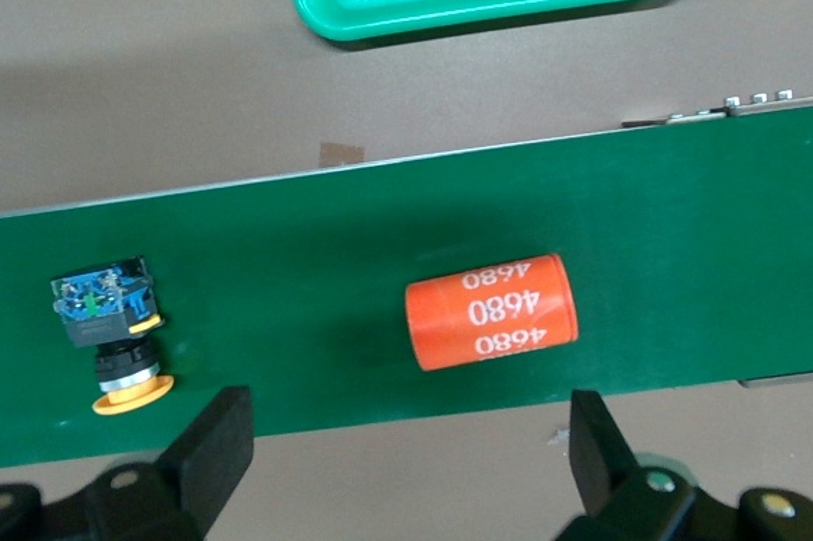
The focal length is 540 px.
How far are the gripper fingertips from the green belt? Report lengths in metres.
about 0.201 m
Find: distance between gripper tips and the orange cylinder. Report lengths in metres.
about 0.087 m
